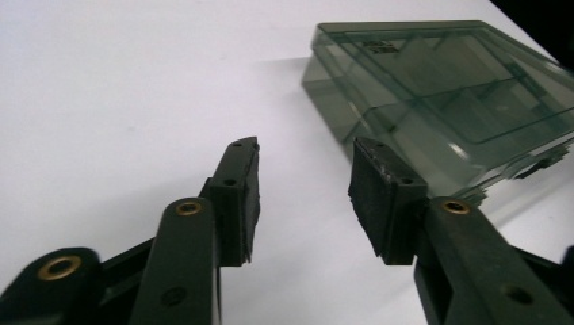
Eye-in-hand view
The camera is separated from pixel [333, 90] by 194 millimeters.
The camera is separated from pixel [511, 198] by 229 millimeters.
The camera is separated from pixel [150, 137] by 166 millimeters.
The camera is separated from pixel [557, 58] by 431 millimeters.
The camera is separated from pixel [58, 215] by 132 millimeters.
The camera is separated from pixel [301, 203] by 172 millimeters.
